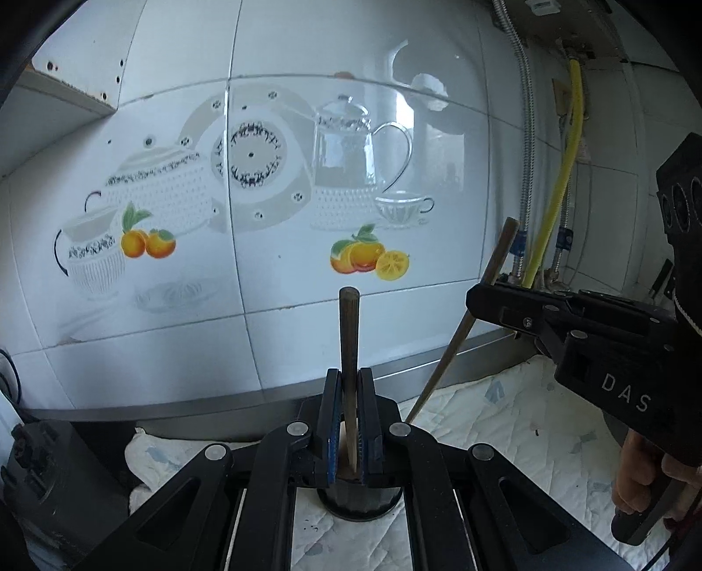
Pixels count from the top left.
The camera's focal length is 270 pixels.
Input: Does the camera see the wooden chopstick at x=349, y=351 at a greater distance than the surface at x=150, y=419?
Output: no
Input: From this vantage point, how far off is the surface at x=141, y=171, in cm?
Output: 17.7 cm
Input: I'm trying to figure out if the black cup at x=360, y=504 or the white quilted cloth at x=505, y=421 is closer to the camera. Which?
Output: the black cup
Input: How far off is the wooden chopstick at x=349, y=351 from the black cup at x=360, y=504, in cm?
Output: 25.4 cm
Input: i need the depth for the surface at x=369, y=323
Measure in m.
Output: 0.344 m
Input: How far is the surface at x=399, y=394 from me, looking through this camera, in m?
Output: 0.378 m
